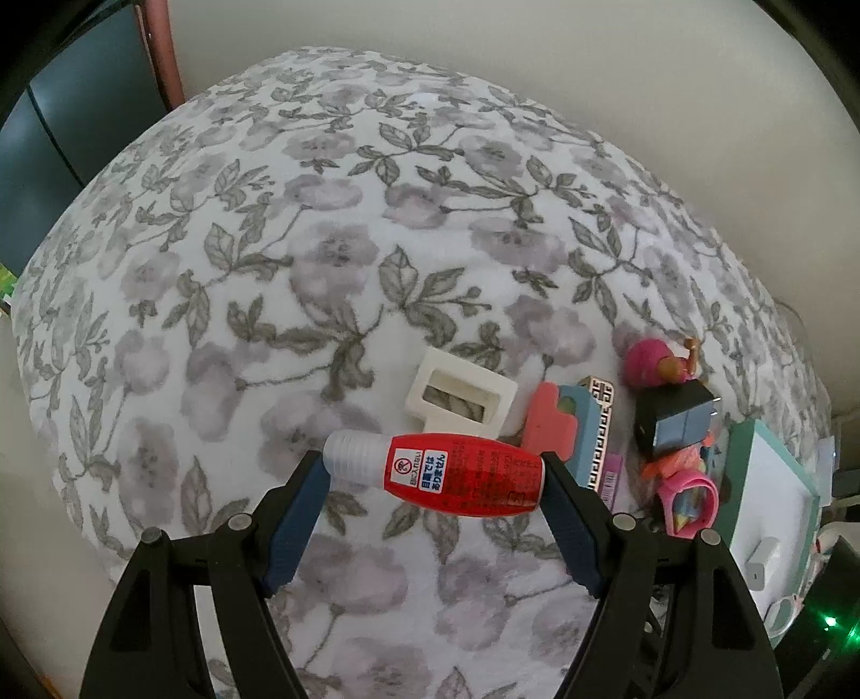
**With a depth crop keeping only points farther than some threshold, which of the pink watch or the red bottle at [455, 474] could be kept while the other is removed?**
the pink watch

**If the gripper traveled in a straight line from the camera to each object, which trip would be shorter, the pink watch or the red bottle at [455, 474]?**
the red bottle

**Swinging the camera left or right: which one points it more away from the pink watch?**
left

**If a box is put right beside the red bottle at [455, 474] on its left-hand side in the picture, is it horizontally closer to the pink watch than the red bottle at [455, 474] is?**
no

